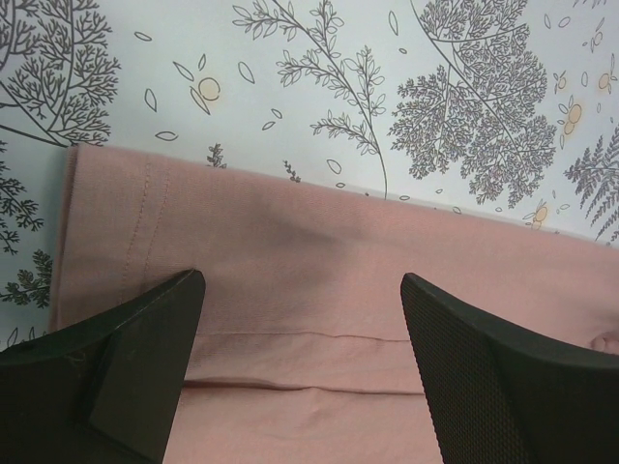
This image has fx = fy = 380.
1. how far is the hand from the pink cloth at pixel (302, 372) at the finger tips
A: 4cm
B: 9cm
C: 6cm
D: 3cm
C
